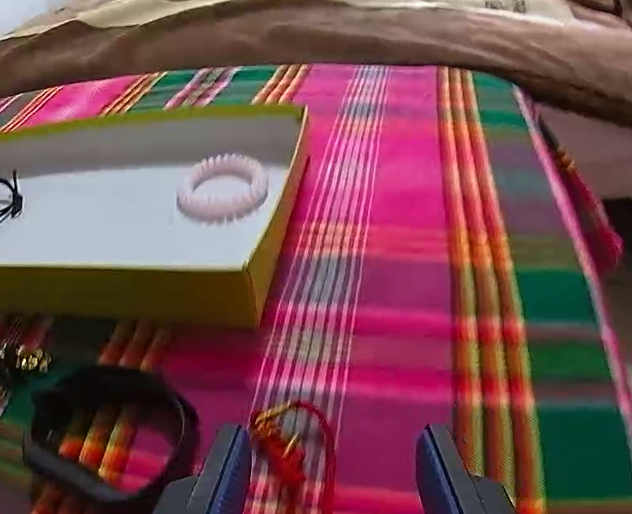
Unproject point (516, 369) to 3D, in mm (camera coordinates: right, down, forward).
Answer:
(77, 42, 177)

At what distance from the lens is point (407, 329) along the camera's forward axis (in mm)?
196

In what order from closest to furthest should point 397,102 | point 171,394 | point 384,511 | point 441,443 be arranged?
1. point 441,443
2. point 384,511
3. point 171,394
4. point 397,102

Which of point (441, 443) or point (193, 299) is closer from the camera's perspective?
point (441, 443)

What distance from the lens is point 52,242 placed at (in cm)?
25.7

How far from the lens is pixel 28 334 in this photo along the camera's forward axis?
0.680 ft

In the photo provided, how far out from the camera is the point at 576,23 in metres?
0.851

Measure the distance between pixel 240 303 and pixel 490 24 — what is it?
2.638 ft

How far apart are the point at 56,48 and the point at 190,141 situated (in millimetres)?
717

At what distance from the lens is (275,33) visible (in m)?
0.755

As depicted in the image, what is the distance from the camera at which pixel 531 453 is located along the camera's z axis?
150 mm

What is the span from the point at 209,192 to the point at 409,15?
70.1 cm

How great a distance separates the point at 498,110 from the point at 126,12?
83.2cm

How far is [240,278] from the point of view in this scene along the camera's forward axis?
18.1 cm

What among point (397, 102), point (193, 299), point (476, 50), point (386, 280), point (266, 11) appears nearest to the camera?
point (193, 299)

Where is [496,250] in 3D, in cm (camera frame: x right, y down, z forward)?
(8.7, -0.5, 23.1)

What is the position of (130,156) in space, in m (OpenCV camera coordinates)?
(-0.126, -0.070, 0.320)

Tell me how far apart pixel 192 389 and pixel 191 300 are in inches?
1.37

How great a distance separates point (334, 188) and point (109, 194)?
137 millimetres

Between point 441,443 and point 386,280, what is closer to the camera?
point 441,443

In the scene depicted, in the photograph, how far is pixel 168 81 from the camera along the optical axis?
0.440 metres

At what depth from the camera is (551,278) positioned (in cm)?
21.4

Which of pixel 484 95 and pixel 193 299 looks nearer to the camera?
pixel 193 299
